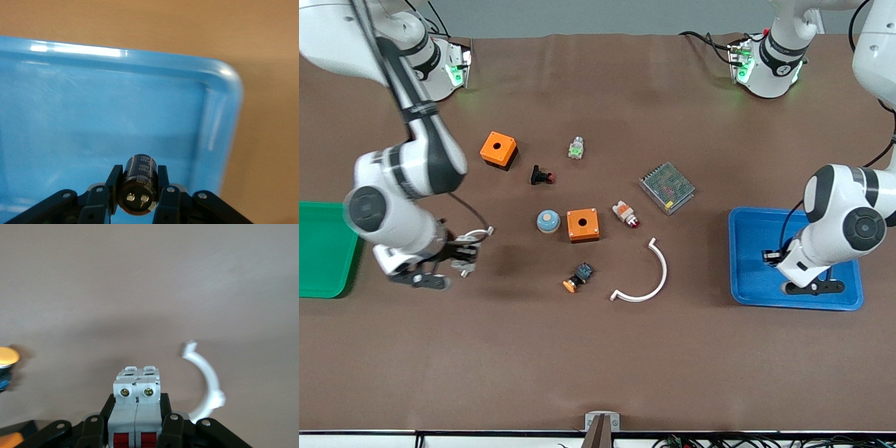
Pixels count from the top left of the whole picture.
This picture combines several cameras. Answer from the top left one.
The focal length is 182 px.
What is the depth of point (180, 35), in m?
0.200
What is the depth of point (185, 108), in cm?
22.0
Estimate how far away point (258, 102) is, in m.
0.217
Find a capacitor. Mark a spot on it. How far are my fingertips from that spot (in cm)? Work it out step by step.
Where the fingertips would meet: pixel (139, 182), depth: about 16.4 cm
Capacitor: pixel (139, 184), depth: about 12.7 cm
Ahead = object depth - fingertip depth = 12.7 - 16.4 = -3.7 cm
Right of the fingertips: about 0.2 cm
Down from the fingertips: about -1.3 cm
Straight-line distance = sqrt(ahead^2 + right^2 + down^2) = sqrt((-3.7)^2 + 0.2^2 + (-1.3)^2) = 3.9 cm
